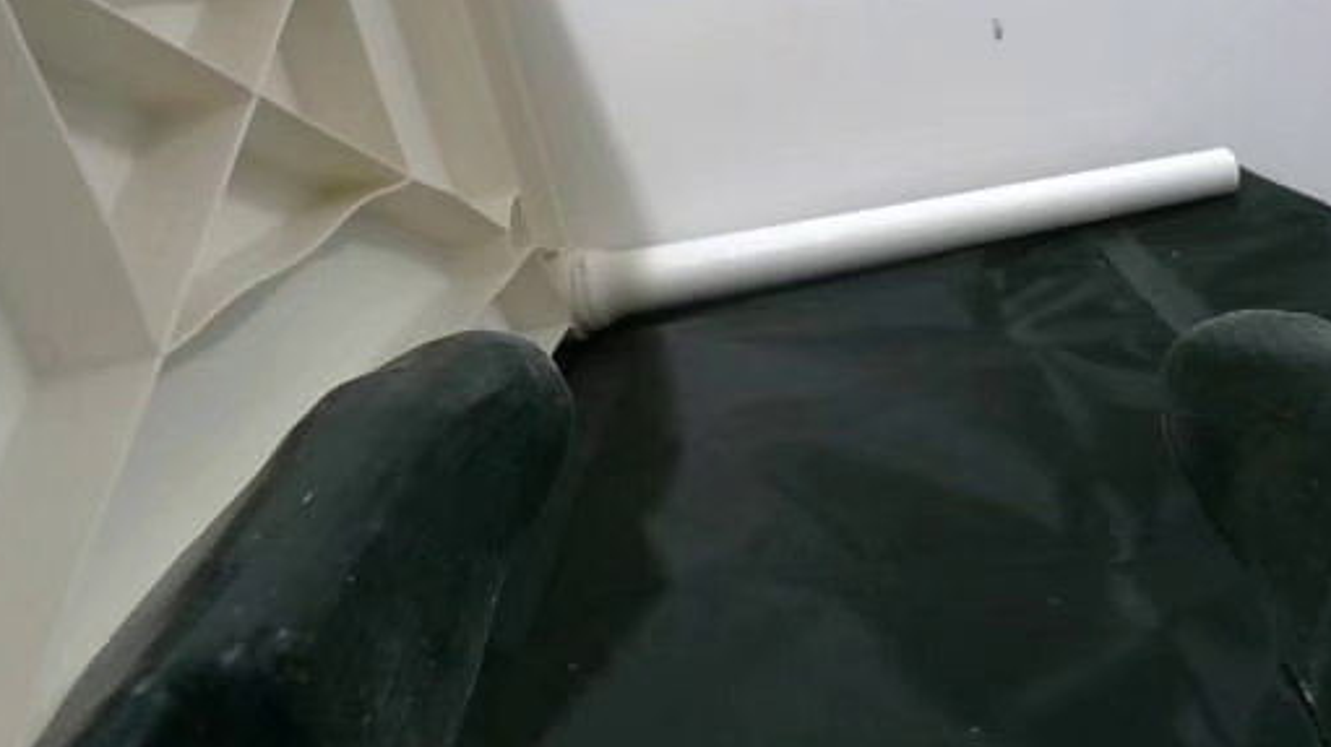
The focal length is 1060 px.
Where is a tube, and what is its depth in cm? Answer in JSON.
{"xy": [605, 282], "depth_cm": 62.0}
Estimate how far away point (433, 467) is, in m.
0.074
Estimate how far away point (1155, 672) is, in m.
0.255
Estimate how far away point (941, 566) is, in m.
0.315
